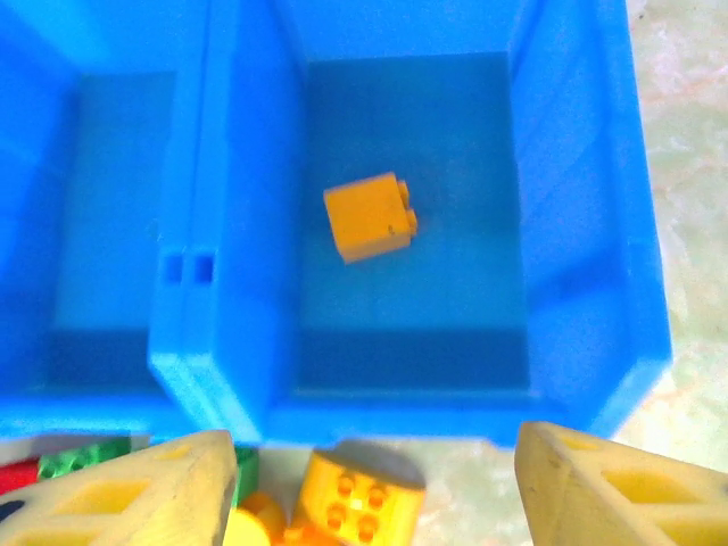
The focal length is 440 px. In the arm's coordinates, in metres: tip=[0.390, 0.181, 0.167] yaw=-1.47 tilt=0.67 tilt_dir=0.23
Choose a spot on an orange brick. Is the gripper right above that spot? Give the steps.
Orange brick: at (369, 216)
Spot straight below the gripper: (398, 410)
Gap right in the picture ≈ -0.013 m
Gap up in the picture ≈ 0.095 m
Picture right, in the arm's axes = (cos(yaw), sin(yaw)) = (cos(-1.47), sin(-1.47)) = (0.101, -0.995)
Picture up, in the arm's axes = (-sin(yaw), cos(yaw)) = (0.995, 0.101)
Move = gap right × picture right + gap up × picture up = -0.013 × (0.101, -0.995) + 0.095 × (0.995, 0.101) = (0.093, 0.023) m
Goal = tip + move = (0.390, 0.181) + (0.093, 0.023) = (0.483, 0.204) m
Length of the move = √(0.093² + 0.023²) = 0.096 m
Lined up (within 0.02 m)? 0.096 ≥ 0.02, so no
